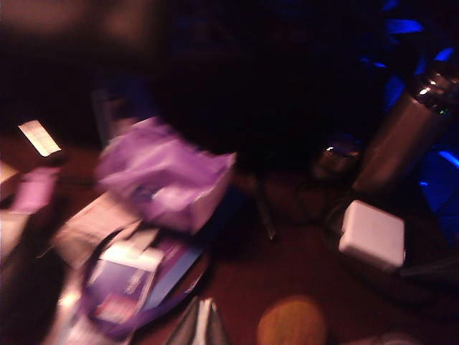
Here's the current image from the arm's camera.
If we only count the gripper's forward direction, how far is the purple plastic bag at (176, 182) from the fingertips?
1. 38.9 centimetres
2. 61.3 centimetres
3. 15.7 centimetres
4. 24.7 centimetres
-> 4. 24.7 centimetres
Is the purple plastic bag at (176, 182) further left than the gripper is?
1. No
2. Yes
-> 2. Yes
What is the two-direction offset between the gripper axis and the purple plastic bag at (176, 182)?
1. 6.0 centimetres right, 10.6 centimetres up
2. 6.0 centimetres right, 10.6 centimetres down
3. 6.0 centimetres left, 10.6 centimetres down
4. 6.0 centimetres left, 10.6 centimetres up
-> 3. 6.0 centimetres left, 10.6 centimetres down
